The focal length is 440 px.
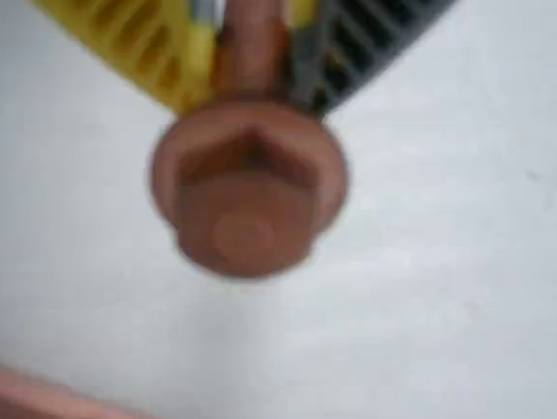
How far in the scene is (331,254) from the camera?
7.93 inches

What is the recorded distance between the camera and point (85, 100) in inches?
6.50

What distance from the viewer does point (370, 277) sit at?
20.7 cm

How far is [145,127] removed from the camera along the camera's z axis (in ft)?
0.561

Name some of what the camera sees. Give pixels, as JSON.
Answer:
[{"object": "bolt", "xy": [248, 193]}]

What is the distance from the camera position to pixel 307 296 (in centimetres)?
21.1
